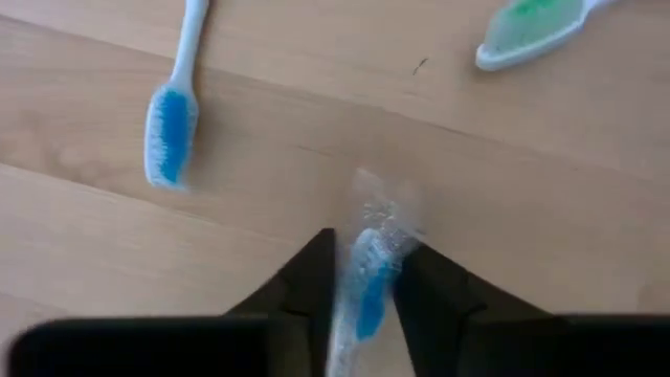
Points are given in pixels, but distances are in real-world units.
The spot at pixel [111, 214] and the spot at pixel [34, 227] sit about 30 mm from each other.
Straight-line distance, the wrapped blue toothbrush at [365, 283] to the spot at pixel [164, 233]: 71 mm.
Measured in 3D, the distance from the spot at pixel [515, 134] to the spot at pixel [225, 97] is 93 mm.
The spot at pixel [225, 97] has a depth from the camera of 110 mm.
